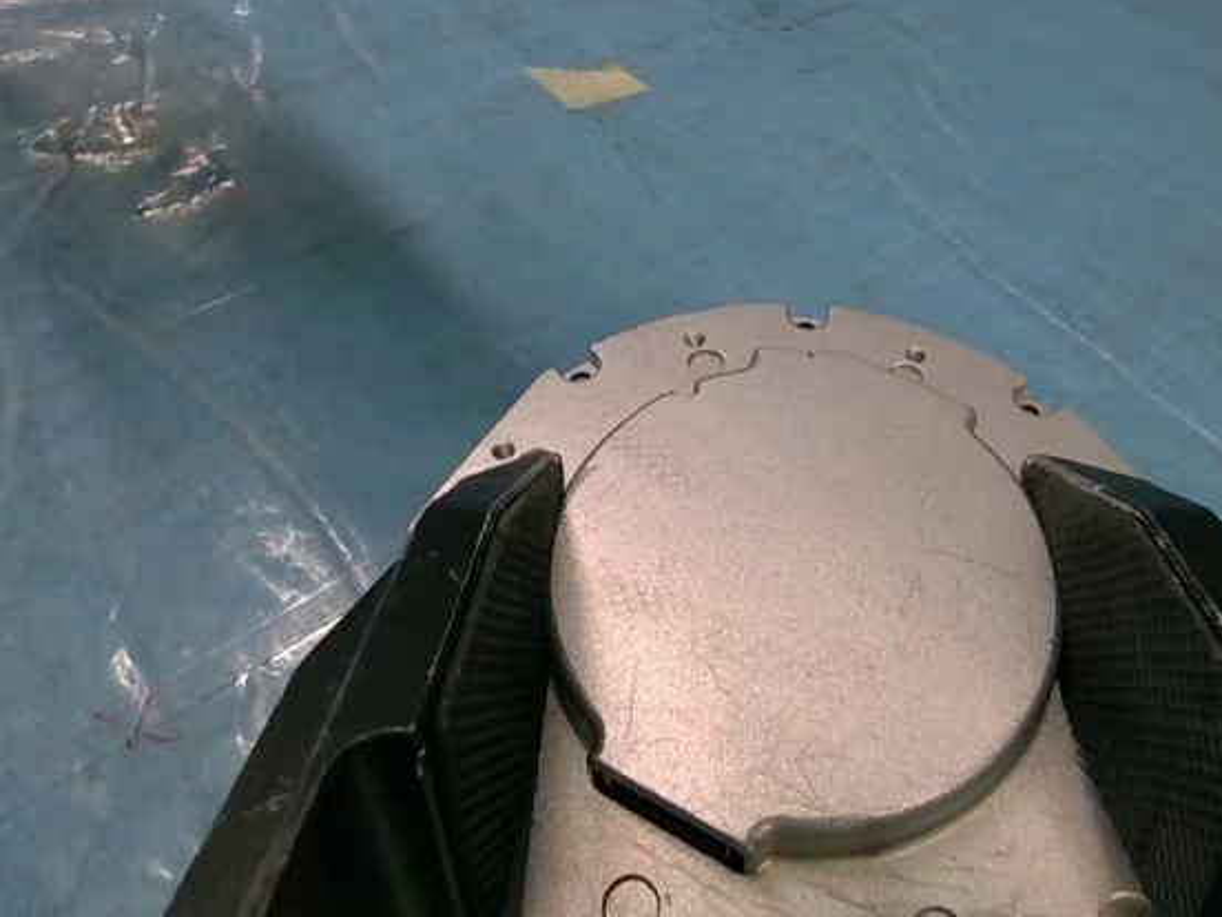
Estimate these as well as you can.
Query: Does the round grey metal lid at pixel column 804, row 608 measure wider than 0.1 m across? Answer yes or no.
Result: no
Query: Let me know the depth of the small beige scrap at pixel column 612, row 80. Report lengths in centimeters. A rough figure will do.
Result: 25 cm or so.
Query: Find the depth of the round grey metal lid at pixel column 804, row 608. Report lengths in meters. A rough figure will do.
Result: Somewhere near 0.09 m.
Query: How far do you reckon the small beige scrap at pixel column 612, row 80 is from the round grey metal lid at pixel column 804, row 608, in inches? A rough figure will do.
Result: Somewhere around 8 in.
